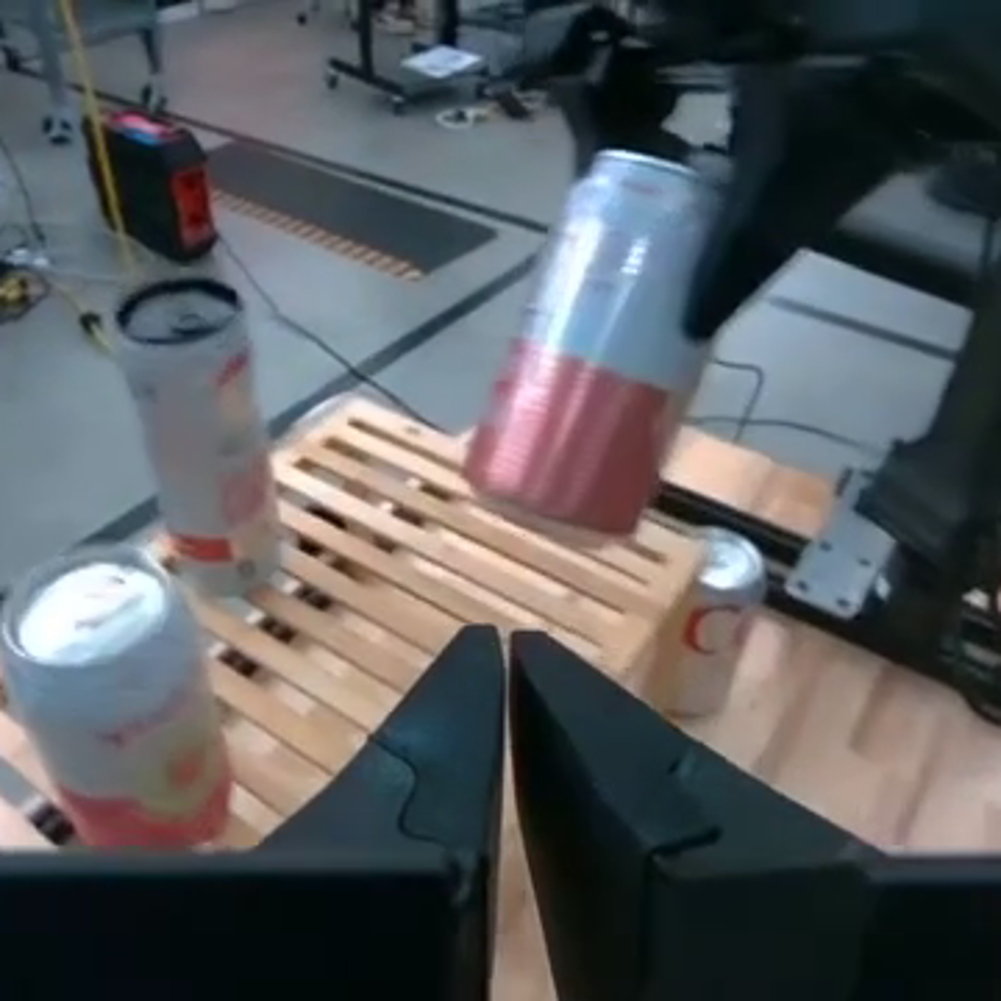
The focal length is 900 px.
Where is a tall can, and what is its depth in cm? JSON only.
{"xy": [601, 371], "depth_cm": 28.1}
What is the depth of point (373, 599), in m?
0.466
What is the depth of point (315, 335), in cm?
269.4
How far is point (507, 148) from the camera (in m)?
3.874
